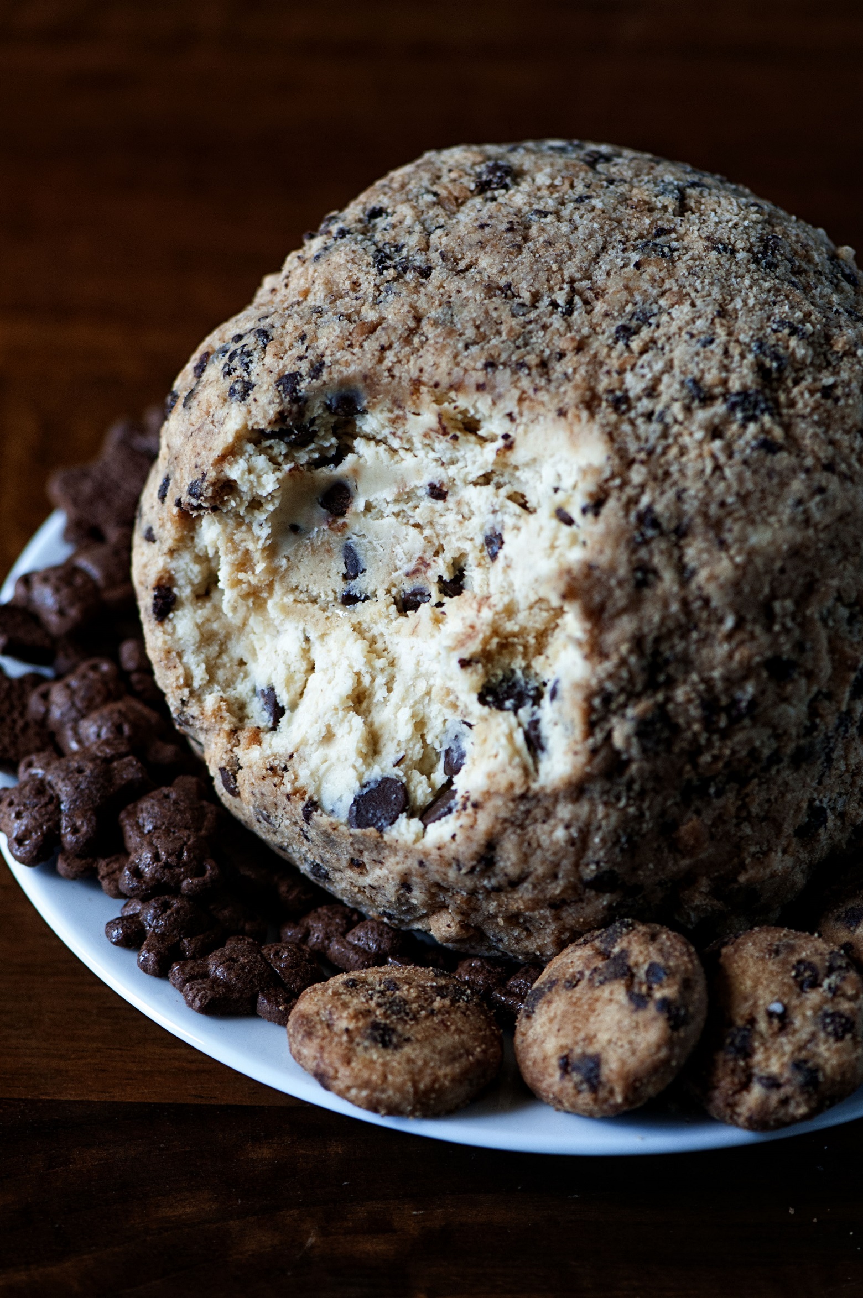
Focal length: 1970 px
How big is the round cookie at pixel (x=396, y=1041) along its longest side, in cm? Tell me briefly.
Approximately 3.2 cm.
